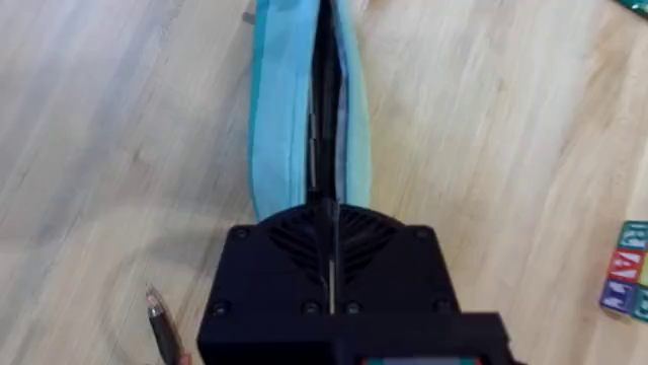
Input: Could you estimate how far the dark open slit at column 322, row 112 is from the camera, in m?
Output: 0.235 m
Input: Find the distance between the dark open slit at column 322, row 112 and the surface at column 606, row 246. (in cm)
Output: 32.7 cm
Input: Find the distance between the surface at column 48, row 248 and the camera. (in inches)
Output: 10.5 in
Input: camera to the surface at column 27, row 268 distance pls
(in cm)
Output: 26.4 cm
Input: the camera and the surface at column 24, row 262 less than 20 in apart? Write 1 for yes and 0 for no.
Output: 1
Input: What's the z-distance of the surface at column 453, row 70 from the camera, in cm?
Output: 34.3 cm
